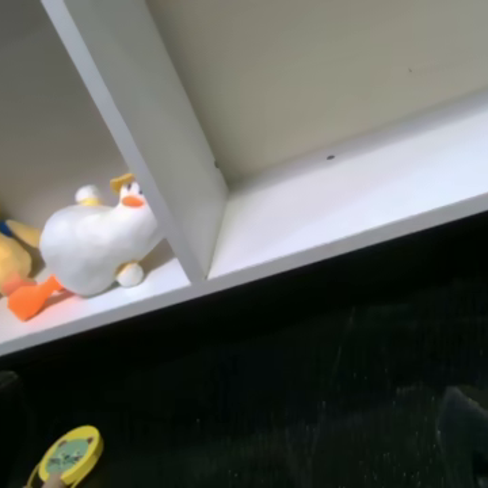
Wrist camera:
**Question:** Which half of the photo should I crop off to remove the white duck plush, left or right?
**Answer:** left

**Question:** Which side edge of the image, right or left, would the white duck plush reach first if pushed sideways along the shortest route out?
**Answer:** left

